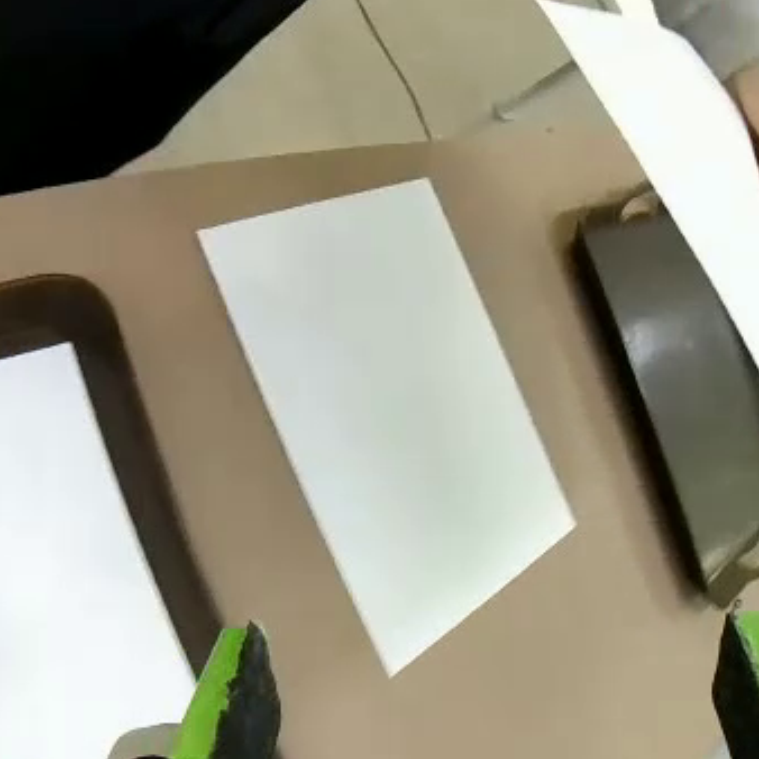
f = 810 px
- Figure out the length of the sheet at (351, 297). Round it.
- Approximately 30 centimeters.
